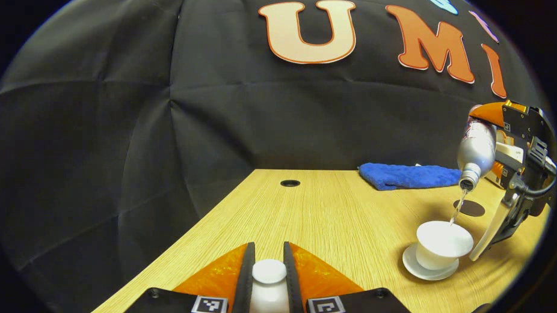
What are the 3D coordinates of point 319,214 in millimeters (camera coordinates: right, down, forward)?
(84, 133, 369)

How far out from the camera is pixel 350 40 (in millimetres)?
480

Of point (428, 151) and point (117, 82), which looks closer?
point (117, 82)

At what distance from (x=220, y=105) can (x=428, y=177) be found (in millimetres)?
701

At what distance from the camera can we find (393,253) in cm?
21.1

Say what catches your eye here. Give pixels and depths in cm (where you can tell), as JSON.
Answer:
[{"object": "lid", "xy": [269, 294], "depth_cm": 8.2}, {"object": "cup", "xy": [444, 244]}]

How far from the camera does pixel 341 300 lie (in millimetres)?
58

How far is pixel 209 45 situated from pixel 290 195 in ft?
2.00

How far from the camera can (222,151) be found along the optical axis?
645 millimetres

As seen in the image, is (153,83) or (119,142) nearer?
(119,142)

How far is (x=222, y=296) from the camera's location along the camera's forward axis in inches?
2.63

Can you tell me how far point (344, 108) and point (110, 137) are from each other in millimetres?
667

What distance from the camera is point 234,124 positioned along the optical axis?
62.2cm

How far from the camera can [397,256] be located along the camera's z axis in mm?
203

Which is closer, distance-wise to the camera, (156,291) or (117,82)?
(156,291)

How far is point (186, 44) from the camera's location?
0.50m

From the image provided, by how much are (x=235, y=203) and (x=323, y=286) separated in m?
0.39

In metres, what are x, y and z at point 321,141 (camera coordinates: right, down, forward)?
(0.143, -0.058, 0.627)
